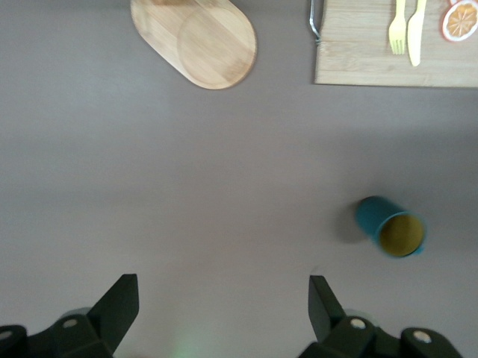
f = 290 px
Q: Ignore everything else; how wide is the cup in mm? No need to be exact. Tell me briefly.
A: The breadth of the cup is about 76 mm.
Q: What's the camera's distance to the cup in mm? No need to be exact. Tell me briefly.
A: From the viewpoint of this photo, the cup is 523 mm away.
